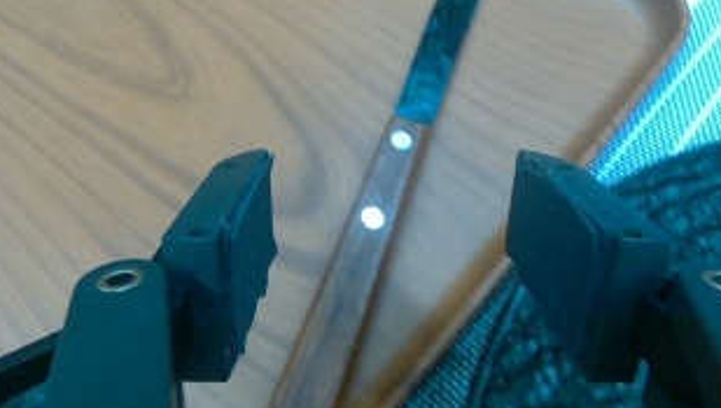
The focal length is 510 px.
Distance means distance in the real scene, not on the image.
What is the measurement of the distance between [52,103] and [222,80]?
61mm

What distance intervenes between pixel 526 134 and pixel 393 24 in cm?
6.5

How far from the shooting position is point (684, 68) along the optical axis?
0.571 feet

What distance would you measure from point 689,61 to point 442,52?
8.7 cm

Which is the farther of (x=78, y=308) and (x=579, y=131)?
(x=579, y=131)

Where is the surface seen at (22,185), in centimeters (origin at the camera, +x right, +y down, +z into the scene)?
(-10.8, -0.6, 15.9)

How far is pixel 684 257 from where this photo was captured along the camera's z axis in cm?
12.5

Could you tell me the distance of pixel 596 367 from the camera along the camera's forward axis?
0.259ft

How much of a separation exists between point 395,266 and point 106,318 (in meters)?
0.089

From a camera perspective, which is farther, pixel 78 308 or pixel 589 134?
pixel 589 134

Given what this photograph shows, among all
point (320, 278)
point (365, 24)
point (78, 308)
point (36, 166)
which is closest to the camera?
point (78, 308)

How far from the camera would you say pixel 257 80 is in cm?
17.5

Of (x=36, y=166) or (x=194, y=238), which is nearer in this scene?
(x=194, y=238)

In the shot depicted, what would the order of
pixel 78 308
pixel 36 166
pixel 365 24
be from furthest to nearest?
pixel 365 24 → pixel 36 166 → pixel 78 308

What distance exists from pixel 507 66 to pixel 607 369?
0.393 feet

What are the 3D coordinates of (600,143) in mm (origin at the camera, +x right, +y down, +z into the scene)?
(68, -17, 144)

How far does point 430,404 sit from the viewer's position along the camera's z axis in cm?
12.5

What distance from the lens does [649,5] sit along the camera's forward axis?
0.178 metres

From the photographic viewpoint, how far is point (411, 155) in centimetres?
14.7

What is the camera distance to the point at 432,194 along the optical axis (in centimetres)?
15.2

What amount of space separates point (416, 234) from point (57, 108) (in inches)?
5.19

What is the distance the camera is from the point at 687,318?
0.066 m

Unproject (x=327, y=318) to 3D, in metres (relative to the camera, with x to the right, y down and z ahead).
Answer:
(-0.008, 0.028, 0.125)
